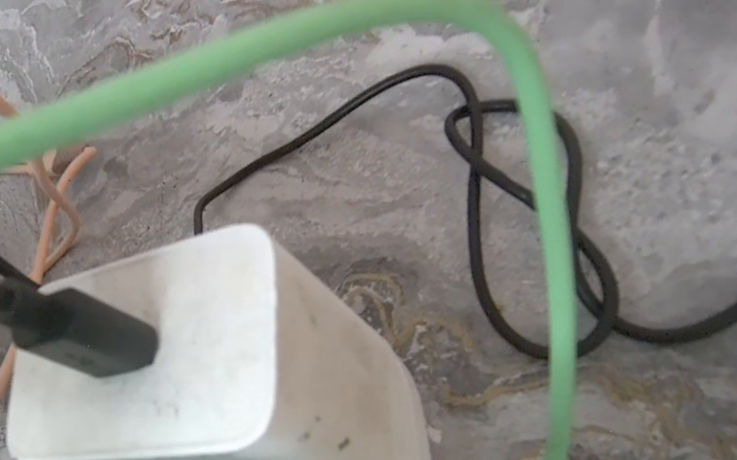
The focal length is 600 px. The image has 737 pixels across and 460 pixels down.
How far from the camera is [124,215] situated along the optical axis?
21.9 cm

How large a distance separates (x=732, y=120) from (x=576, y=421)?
68 millimetres

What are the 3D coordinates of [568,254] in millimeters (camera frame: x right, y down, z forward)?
(41, 7, 151)

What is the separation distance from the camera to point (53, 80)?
26.9cm

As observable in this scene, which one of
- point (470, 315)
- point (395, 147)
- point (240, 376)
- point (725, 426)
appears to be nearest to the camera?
point (240, 376)

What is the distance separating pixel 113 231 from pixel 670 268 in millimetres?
172

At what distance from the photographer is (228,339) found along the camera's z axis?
80mm

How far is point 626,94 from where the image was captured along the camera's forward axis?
0.559ft

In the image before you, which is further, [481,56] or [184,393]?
[481,56]

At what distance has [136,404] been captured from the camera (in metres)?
0.081

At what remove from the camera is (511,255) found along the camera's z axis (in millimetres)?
164

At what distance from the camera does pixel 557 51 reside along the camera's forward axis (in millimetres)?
181

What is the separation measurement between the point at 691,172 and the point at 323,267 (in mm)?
85

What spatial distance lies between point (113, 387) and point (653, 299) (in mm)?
117

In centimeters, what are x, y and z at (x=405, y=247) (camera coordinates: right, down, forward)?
(0.8, 0.5, 17.4)

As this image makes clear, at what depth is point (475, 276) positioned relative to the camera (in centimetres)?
16.4

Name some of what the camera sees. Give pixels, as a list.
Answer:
- green cable (562,281)

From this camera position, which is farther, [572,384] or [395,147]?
[395,147]
